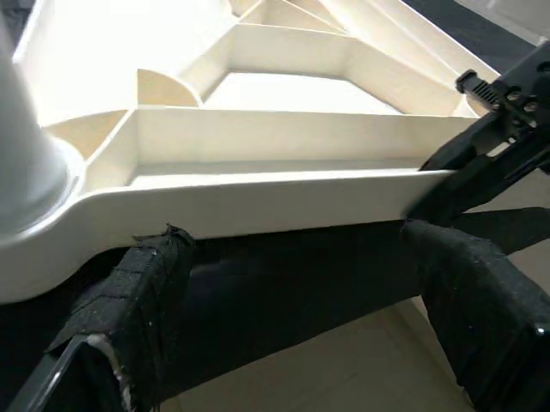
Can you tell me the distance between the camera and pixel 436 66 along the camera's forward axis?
0.937 feet

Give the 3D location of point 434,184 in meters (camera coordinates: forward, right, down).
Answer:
(0.181, 0.081, -0.011)

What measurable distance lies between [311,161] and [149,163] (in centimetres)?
8.9

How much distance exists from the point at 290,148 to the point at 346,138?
1.37 inches

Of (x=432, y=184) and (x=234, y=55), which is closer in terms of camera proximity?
(x=432, y=184)

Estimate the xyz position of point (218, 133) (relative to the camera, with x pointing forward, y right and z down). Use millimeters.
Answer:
(169, -28, -35)

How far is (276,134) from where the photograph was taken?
0.597ft

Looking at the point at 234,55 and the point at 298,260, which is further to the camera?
the point at 234,55

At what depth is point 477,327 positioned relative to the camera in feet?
0.23

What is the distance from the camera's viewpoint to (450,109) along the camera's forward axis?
0.27m

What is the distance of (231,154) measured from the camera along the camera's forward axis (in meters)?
0.18

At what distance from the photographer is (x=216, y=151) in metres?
0.18

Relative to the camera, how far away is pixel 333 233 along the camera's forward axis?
0.19 m

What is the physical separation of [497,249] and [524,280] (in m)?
0.01

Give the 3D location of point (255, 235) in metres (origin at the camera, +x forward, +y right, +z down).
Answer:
(0.166, -0.010, 0.014)

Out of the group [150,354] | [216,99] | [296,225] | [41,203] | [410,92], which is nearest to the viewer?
[150,354]

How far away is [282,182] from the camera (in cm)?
13.1

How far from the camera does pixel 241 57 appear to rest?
0.26m

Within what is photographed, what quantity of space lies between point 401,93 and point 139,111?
0.718ft

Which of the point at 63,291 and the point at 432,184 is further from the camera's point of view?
the point at 432,184

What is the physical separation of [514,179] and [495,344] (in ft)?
0.42

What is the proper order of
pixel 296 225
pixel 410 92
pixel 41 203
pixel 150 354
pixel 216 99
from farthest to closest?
pixel 410 92, pixel 216 99, pixel 296 225, pixel 41 203, pixel 150 354

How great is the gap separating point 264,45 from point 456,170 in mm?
170
